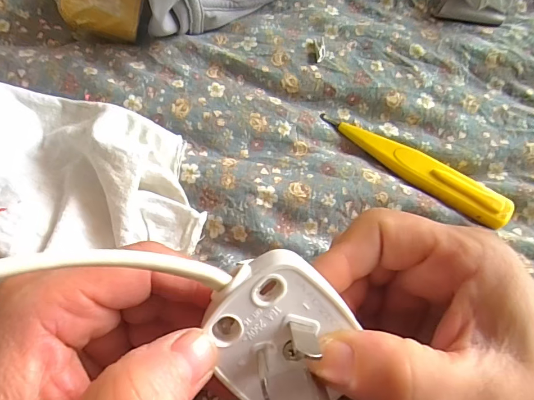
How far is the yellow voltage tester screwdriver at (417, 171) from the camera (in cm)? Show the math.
Edges: (321, 114), (510, 220)
True size parallel to the image plane ≈ 13.1 cm
Size in pixels = √((510 - 321)² + (220 - 114)²) = 217 px
Focal length ≈ 380 px
Depth = focal length × true size / size in pixels = 380 × 13.1 / 217 = 22.9 cm
